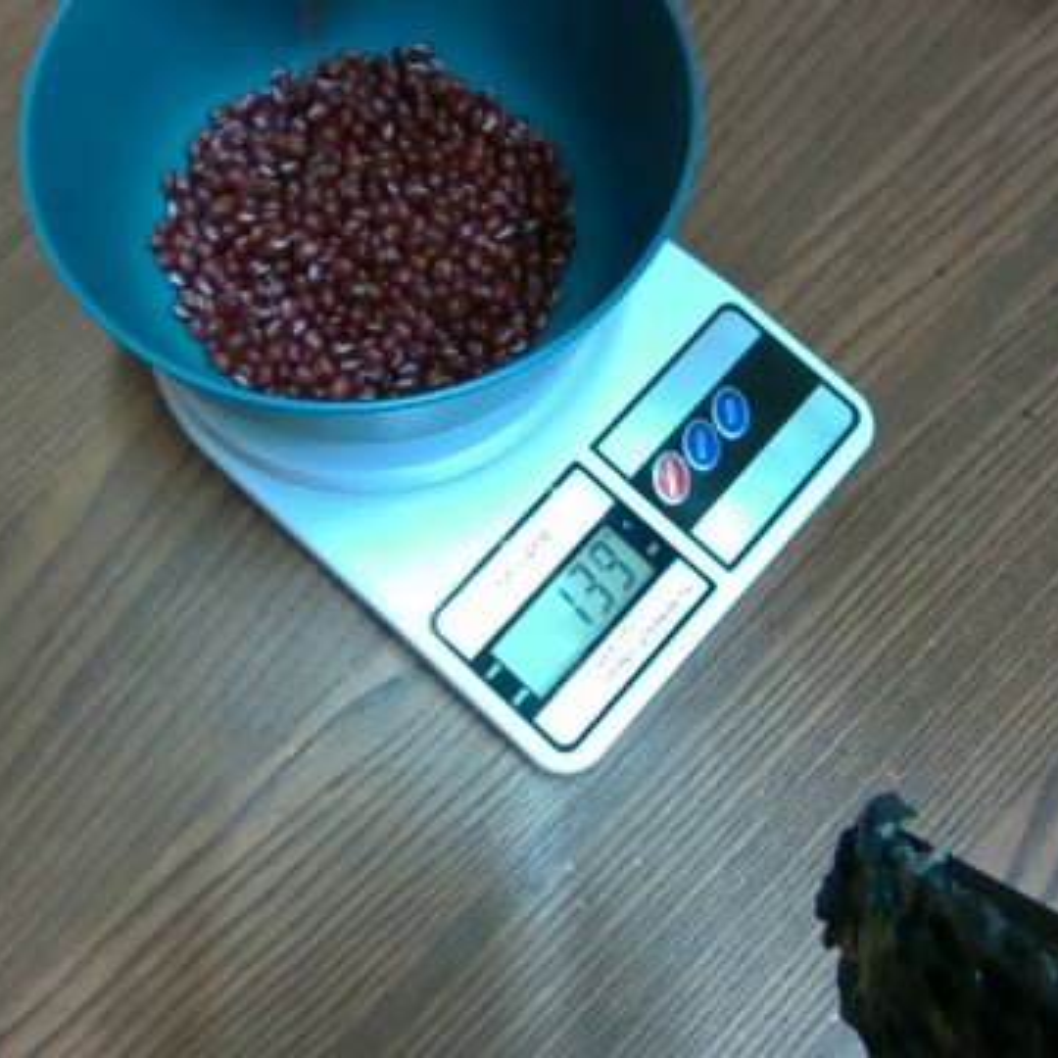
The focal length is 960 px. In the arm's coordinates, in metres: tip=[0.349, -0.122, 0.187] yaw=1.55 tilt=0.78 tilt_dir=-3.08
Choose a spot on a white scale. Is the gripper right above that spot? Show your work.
White scale: at (553, 539)
Spot straight below the gripper: (436, 854)
Offset right in the picture ≈ 0.035 m
Offset up in the picture ≈ 0.088 m
Picture right, in the arm's axes = (cos(yaw), sin(yaw)) = (cos(1.55), sin(1.55)) = (0.021, 1.000)
Picture up, in the arm's axes = (-sin(yaw), cos(yaw)) = (-1.000, 0.021)
Move = offset right × picture right + offset up × picture up = 0.035 × (0.021, 1.000) + 0.088 × (-1.000, 0.021) = (-0.087, 0.037) m
Target = tip + move = (0.349, -0.122) + (-0.087, 0.037) = (0.262, -0.085) m
Length of the move = √((-0.087)² + 0.037²) = 0.095 m
Lined up (within 0.02 m)? 0.095 ≥ 0.02, so no
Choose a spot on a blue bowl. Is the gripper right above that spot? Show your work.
Blue bowl: at (586, 60)
Spot straight below the gripper: (436, 854)
Offset right in the picture ≈ 0.046 m
Offset up in the picture ≈ 0.215 m
Picture right, in the arm's axes = (cos(yaw), sin(yaw)) = (cos(1.55), sin(1.55)) = (0.021, 1.000)
Picture up, in the arm's axes = (-sin(yaw), cos(yaw)) = (-1.000, 0.021)
Move = offset right × picture right + offset up × picture up = 0.046 × (0.021, 1.000) + 0.215 × (-1.000, 0.021) = (-0.214, 0.051) m
Target = tip + move = (0.349, -0.122) + (-0.214, 0.051) = (0.135, -0.071) m
Length of the move = √((-0.214)² + 0.051²) = 0.220 m
Lined up (within 0.02 m)? 0.220 ≥ 0.02, so no
